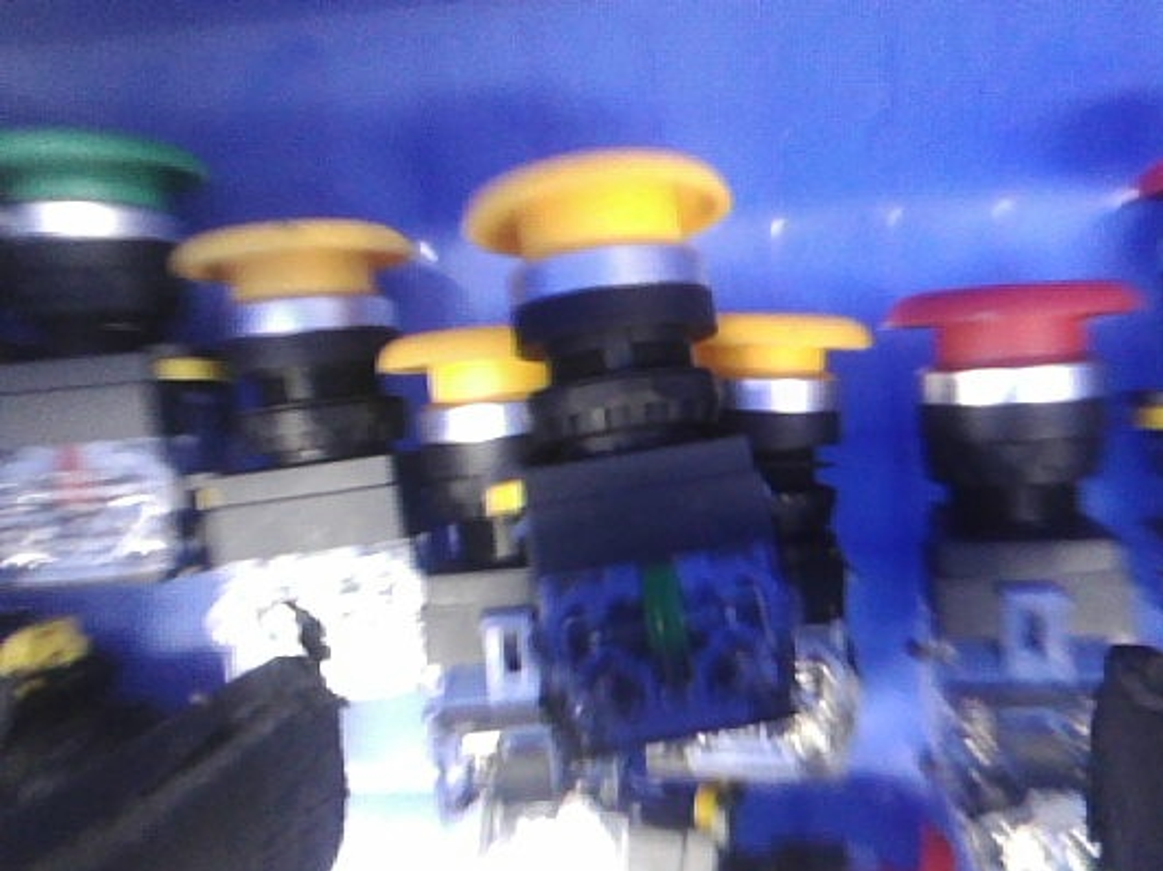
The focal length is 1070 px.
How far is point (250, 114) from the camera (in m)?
0.200
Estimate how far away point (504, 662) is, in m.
0.163
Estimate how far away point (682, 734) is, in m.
0.132
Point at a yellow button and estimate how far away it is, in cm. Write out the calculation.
Pixel: (596, 198)
Endpoints: (467, 216), (726, 185)
Size in the image = √((726 − 467)² + (216 − 185)²) = 261 px
Physical size ≈ 3.6 cm
Depth = focal length × physical size ÷ size in the image = 1070 × 3.6 ÷ 261 = 14.8 cm
